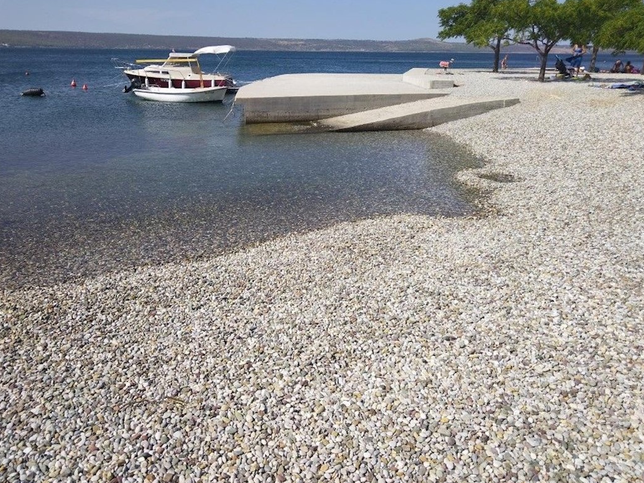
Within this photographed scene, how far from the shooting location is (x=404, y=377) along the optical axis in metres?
6.37

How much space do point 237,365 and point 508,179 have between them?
12535 mm

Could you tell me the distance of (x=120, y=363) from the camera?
6721 mm

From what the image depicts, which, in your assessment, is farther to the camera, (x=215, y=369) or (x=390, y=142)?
(x=390, y=142)

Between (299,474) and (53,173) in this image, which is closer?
(299,474)

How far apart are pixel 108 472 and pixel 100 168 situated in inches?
640

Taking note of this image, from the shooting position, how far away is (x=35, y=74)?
70.2m

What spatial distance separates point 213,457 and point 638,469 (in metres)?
4.20

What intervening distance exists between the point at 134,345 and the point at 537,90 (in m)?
31.7

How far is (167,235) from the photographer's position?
12214mm

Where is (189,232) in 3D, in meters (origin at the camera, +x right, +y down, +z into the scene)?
(-3.37, -0.22, 12.40)

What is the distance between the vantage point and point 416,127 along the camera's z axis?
84.8 ft

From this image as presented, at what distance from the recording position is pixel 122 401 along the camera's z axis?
597 cm

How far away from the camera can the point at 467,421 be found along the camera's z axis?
5611mm

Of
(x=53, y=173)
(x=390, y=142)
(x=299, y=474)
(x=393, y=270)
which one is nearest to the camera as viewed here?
(x=299, y=474)

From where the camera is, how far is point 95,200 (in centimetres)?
1495

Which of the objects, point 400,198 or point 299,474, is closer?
point 299,474

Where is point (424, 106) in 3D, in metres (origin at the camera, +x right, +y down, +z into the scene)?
(5.64, -7.42, 27.37)

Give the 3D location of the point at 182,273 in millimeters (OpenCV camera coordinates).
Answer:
(-2749, 623, 9625)

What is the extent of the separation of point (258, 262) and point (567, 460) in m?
6.53

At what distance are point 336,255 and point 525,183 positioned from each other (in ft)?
26.4

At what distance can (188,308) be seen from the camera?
8212 mm

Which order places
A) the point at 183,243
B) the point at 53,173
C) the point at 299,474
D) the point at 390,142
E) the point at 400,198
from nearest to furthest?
the point at 299,474 → the point at 183,243 → the point at 400,198 → the point at 53,173 → the point at 390,142
